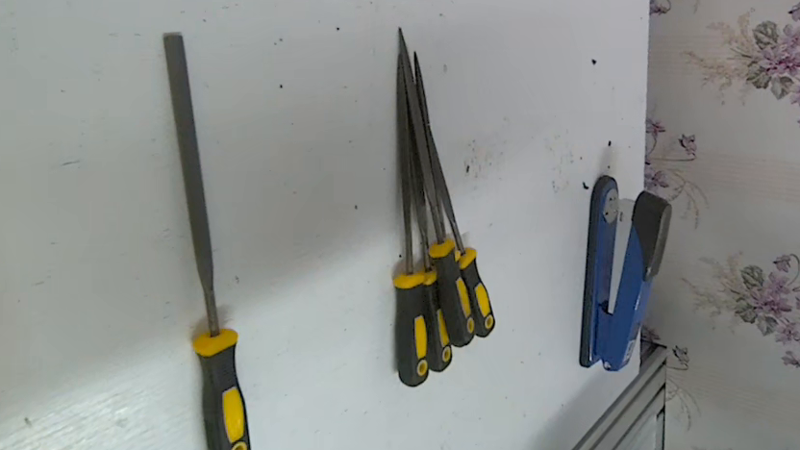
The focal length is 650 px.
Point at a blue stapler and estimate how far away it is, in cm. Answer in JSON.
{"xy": [615, 305], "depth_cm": 55.8}
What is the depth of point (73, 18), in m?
0.225
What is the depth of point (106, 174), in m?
0.239
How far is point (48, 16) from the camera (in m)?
0.219
